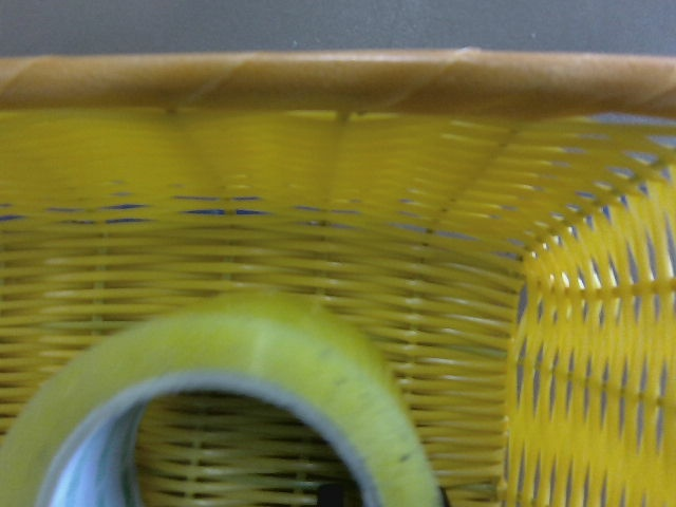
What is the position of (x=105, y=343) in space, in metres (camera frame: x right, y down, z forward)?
(-0.057, 0.022, 0.119)

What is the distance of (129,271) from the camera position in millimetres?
161

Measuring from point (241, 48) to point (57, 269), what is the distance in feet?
0.319

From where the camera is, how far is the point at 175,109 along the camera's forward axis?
0.105 m

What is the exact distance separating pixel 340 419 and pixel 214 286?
6.8 centimetres

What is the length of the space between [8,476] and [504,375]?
5.40 inches

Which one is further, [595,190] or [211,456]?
[211,456]

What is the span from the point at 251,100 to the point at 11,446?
0.320 ft

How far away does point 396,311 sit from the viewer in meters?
0.157

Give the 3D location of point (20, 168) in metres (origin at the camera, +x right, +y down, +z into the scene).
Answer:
(-0.086, -0.022, 0.131)

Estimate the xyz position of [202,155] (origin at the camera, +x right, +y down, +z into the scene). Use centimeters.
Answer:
(-3.5, -2.5, 12.5)

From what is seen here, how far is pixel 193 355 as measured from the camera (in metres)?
0.112

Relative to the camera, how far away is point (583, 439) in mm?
135

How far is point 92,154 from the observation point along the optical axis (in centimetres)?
12.4

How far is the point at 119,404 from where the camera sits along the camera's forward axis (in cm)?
11.6

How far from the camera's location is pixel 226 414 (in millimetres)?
159

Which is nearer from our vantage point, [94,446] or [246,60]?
[246,60]

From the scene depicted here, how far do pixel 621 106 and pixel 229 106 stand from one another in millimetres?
82

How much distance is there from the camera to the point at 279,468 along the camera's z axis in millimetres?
159

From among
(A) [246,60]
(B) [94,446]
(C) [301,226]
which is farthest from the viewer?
(C) [301,226]

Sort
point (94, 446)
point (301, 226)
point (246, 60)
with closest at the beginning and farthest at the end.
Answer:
point (246, 60)
point (94, 446)
point (301, 226)

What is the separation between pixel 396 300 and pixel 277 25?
0.334 ft
